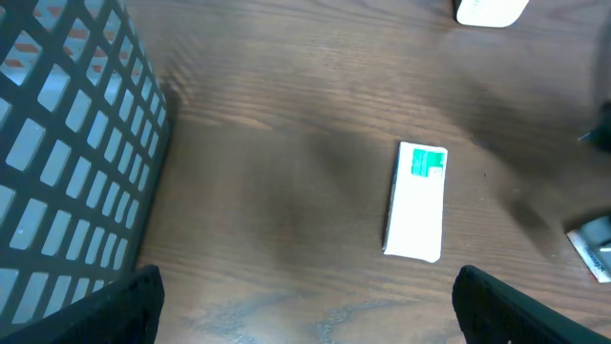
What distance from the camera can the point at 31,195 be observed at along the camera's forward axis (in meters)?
0.16

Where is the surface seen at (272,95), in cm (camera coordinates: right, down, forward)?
(-4.4, -9.8, 39.4)

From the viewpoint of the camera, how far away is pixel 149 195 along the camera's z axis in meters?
0.32

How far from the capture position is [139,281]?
8.8 centimetres

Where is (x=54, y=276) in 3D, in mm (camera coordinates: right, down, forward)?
(-155, 64, 188)

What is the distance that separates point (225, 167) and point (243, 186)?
3.2 centimetres

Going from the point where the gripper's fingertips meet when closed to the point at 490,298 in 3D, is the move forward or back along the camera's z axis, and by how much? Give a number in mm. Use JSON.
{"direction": "back", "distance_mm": 17}

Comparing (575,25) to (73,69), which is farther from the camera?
(575,25)

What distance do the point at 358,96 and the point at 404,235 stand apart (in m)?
0.19

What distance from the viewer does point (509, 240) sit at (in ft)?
1.08

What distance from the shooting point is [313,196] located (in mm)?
343

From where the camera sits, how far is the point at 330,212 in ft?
1.10

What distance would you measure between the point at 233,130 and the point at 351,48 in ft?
0.66

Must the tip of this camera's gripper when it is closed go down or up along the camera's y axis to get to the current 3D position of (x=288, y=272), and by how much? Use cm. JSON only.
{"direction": "down", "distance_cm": 6.7}

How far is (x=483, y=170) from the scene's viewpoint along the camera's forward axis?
36.1 centimetres

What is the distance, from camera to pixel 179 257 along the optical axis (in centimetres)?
31.2

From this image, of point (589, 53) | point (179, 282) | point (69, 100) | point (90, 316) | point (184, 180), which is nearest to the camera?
point (90, 316)

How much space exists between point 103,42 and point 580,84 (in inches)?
21.70

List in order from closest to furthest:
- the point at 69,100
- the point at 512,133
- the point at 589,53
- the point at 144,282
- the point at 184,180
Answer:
the point at 144,282
the point at 69,100
the point at 184,180
the point at 512,133
the point at 589,53

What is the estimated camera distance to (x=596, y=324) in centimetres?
30.0

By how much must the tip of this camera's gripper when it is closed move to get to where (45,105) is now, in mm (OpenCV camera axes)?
(-141, -70, 70)

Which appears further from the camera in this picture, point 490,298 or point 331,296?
point 331,296

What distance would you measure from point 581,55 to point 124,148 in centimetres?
58.9

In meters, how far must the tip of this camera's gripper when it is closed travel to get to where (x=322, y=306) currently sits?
0.23

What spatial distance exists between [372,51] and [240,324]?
37.3 centimetres

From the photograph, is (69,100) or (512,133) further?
(512,133)

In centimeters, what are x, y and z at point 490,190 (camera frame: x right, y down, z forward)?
(20.9, 2.1, 35.2)
